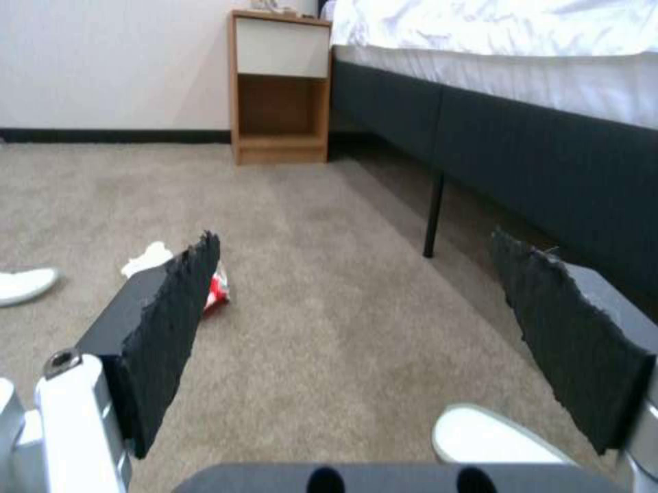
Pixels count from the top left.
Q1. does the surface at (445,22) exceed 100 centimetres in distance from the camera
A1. no

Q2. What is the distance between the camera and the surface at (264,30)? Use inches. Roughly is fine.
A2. ~49 inches

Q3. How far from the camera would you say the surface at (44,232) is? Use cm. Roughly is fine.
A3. ~83 centimetres

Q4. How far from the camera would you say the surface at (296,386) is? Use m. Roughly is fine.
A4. ~0.52 metres

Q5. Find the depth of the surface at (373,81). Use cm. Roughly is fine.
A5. ~107 centimetres

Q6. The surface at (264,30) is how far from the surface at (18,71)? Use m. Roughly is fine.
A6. ~0.96 metres

